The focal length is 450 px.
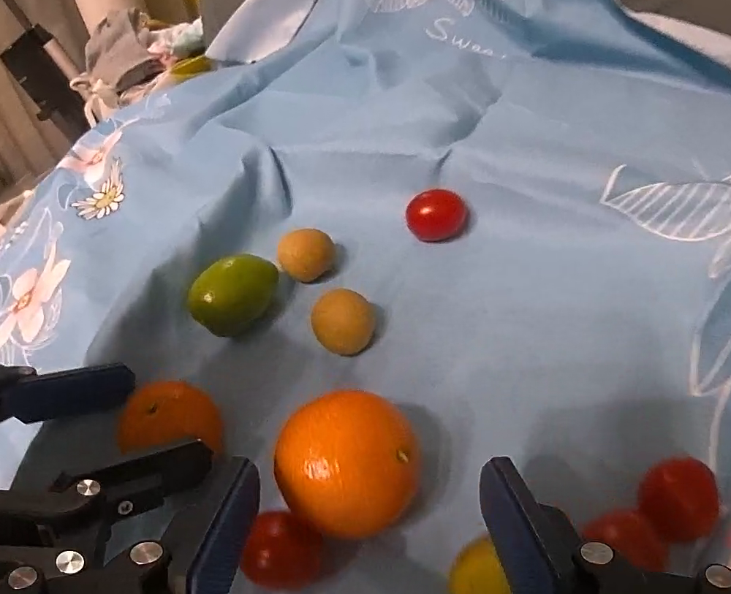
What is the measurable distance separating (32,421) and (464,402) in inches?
6.58

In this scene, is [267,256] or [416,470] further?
[267,256]

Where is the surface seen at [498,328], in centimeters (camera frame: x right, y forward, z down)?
(5.5, 18.0, 1.2)

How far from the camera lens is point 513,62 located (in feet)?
1.23

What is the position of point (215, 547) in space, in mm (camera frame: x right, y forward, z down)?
(-30, 74, 48)

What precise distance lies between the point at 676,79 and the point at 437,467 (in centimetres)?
44.8

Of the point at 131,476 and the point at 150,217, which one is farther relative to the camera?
the point at 150,217

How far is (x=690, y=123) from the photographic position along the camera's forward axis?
0.887 feet

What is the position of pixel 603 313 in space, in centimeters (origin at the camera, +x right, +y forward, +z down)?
(10.2, 17.4, 0.5)

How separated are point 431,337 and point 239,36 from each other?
52.2cm

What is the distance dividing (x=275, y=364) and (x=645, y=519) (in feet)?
0.50

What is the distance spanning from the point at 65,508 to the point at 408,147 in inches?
8.59

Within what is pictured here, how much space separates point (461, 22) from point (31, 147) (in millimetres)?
1942

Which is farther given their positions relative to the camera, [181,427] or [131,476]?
[181,427]

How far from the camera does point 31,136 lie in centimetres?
145.6

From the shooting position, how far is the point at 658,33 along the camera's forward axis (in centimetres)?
31.2

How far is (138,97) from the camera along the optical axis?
0.56 meters

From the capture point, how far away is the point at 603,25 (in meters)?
0.34

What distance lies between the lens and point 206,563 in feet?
0.22

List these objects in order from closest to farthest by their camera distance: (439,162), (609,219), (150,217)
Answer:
1. (609,219)
2. (439,162)
3. (150,217)

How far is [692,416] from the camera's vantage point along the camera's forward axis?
135 mm

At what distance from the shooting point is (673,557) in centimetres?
10.2

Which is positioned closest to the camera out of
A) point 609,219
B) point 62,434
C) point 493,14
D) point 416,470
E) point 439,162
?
point 416,470
